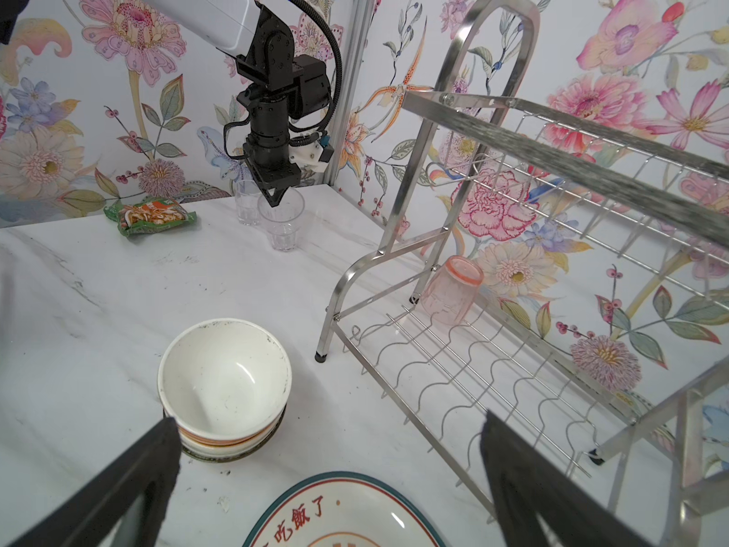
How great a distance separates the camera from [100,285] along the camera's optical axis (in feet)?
1.33

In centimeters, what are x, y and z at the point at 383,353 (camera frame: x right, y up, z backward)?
(2.5, -11.2, -48.0)

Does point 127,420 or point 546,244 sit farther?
point 546,244

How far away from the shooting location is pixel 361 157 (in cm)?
82.8

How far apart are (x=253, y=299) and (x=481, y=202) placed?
480mm

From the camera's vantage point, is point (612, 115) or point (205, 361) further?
point (612, 115)

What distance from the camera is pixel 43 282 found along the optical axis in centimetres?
37.6

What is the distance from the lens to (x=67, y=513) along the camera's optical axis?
5.6cm

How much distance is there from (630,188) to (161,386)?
334 mm

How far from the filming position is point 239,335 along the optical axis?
0.32 m

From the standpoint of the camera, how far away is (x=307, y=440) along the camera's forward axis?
0.35 metres

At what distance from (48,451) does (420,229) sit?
0.70 metres

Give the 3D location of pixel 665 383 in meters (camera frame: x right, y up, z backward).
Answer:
(0.450, -0.153, -0.536)

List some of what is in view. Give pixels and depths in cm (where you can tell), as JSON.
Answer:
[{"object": "green-orange snack packet", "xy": [150, 215], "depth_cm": 49.8}, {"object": "pink tumbler", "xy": [451, 295], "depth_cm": 46.9}, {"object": "clear tumbler", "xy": [282, 222]}]

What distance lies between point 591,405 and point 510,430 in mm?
558

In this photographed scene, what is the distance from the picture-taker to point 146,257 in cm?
46.9

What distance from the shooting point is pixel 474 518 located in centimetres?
35.4

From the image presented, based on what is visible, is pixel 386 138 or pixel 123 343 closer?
pixel 123 343
